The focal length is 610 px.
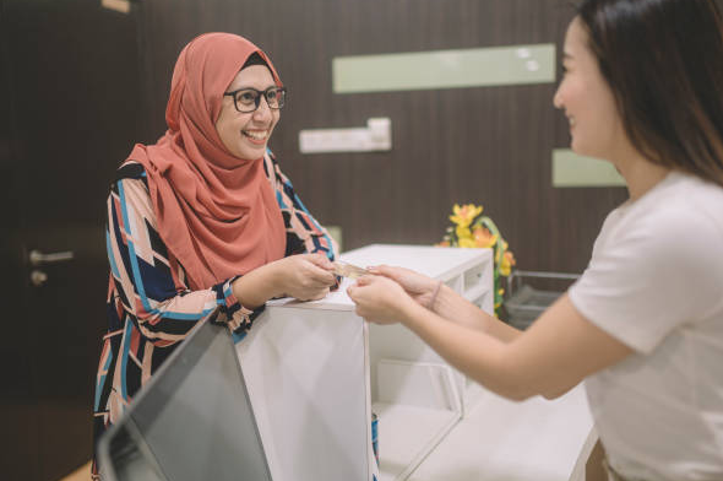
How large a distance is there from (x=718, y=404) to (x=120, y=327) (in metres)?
1.06

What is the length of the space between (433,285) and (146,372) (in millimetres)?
592

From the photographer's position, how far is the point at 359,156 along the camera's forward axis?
284 centimetres

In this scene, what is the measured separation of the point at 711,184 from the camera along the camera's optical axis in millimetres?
719

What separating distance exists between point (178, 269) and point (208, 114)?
328 mm

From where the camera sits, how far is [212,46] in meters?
1.26

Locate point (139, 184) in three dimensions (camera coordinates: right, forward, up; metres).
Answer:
(-0.41, 1.14, 0.10)

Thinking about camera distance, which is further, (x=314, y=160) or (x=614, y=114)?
(x=314, y=160)

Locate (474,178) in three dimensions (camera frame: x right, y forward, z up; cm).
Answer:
(49, 264, 27)

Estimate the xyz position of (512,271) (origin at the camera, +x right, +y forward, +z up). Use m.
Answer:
(0.63, 2.55, -0.13)

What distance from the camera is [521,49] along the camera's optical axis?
2.48 m

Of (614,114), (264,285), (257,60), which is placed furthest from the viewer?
(257,60)

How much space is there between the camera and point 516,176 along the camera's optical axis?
8.41 feet

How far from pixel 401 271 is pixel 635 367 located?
0.47m

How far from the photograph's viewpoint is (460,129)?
2.64 m

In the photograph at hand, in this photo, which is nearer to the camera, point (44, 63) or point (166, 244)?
point (166, 244)

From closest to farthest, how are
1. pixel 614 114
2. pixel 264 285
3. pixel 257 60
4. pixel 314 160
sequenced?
pixel 614 114 → pixel 264 285 → pixel 257 60 → pixel 314 160

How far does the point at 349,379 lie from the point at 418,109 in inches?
70.7

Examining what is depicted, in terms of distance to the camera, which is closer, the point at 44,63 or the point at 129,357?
the point at 129,357

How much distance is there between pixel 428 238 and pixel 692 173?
205 centimetres

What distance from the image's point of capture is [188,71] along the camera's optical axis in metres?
1.31

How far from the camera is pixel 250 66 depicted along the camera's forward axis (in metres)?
1.29

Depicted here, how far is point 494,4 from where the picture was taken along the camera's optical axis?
250 centimetres
